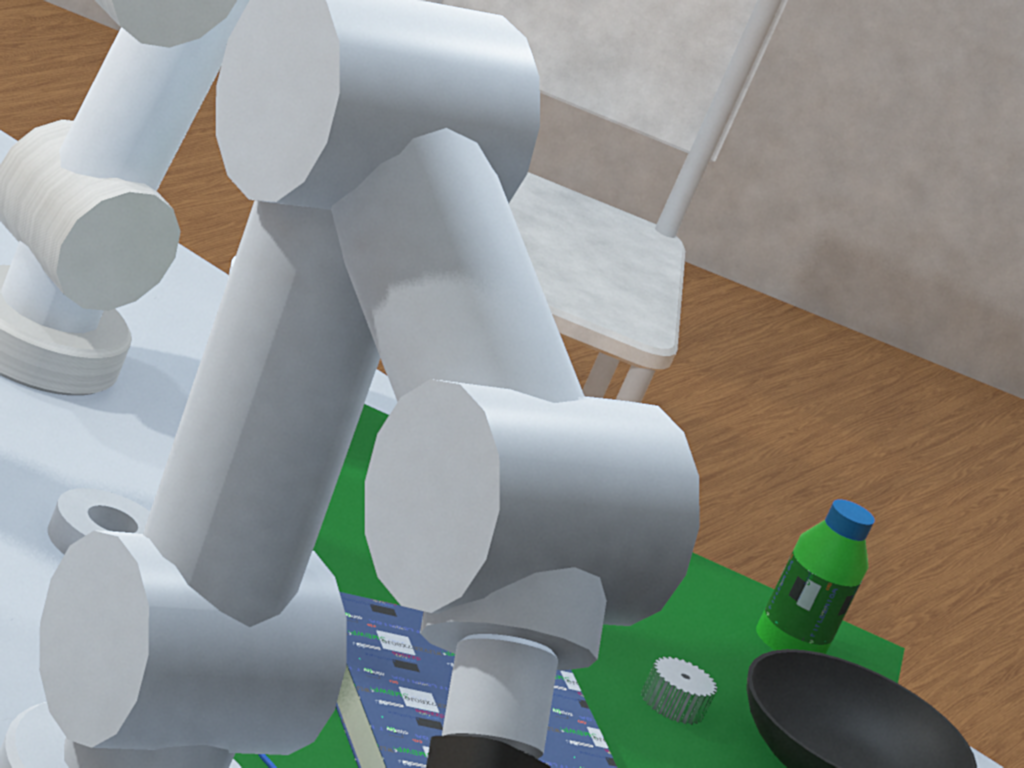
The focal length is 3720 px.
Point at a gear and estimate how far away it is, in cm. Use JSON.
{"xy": [678, 690], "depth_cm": 230.8}
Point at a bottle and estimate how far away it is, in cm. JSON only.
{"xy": [818, 581], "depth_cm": 244.3}
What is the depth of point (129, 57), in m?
2.33
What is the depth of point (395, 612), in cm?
224.4
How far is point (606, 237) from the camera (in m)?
4.52
